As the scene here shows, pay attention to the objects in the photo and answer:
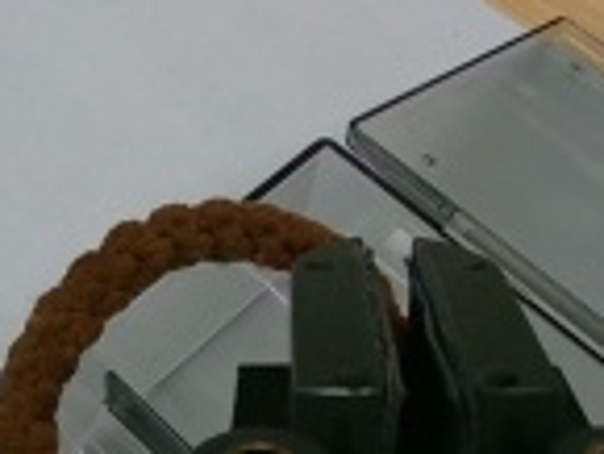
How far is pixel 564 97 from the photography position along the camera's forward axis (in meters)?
0.261

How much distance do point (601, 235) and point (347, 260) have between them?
14.9 centimetres

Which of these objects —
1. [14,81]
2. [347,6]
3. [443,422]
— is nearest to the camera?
[443,422]

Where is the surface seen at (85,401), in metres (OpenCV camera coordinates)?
(-0.045, 0.037, 0.189)

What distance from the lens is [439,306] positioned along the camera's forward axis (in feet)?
0.299

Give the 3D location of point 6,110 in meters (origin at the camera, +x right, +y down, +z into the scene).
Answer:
(-0.076, -0.030, 0.236)

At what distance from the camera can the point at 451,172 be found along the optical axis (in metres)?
0.217

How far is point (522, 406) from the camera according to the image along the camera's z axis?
0.247 feet

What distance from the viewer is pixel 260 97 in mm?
252

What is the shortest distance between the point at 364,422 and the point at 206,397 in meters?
0.122

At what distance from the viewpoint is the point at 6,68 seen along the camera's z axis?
244 millimetres

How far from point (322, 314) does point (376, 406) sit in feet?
0.049

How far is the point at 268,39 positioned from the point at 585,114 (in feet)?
0.307

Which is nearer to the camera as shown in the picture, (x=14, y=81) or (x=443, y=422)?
(x=443, y=422)

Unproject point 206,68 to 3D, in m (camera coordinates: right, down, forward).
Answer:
(-0.026, -0.044, 0.255)

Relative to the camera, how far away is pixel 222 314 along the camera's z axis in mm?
209

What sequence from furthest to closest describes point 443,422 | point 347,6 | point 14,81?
point 347,6, point 14,81, point 443,422

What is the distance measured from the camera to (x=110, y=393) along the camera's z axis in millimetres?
188

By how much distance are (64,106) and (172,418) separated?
9.4 cm

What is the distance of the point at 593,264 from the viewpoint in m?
0.232

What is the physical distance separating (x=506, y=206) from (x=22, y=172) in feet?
0.400

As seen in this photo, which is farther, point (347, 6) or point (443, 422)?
point (347, 6)
